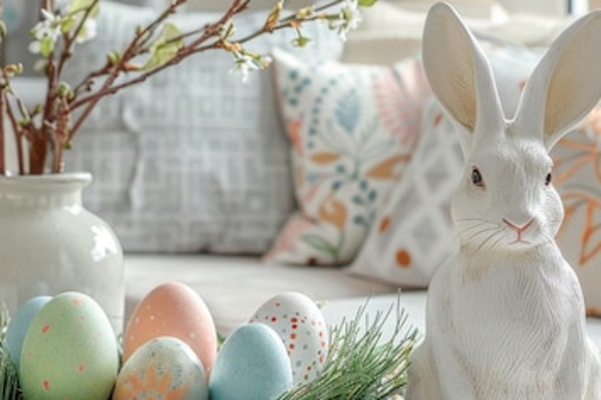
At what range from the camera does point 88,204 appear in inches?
109

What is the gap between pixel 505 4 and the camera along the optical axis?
12.9 ft

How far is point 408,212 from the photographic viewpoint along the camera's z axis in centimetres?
254

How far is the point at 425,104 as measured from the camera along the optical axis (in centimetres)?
268

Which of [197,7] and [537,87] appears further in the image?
[197,7]

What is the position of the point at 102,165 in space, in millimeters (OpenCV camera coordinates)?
(-339, -59, 2765)

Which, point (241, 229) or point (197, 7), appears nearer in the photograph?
point (241, 229)

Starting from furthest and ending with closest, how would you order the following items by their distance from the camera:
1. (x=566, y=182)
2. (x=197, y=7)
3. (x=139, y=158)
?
(x=197, y=7) → (x=139, y=158) → (x=566, y=182)

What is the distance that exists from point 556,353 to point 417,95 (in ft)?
5.35

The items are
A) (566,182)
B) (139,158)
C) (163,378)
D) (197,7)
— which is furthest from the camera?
(197,7)

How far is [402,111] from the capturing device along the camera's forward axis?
271cm

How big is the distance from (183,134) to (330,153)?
262 millimetres

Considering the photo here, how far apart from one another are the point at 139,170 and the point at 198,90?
0.17 m

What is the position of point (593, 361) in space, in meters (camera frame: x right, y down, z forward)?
(0.21, 0.12, 1.18)

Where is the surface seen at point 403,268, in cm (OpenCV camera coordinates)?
(16, 11, 252)

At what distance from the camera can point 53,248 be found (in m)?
1.53

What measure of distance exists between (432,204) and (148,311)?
4.29 feet

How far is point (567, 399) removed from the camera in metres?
1.13

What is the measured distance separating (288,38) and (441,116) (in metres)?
0.43

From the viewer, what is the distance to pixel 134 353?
1.18 metres

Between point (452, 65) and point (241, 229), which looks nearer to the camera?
point (452, 65)

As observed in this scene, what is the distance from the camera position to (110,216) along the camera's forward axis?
275 cm

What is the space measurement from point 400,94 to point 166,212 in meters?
0.45
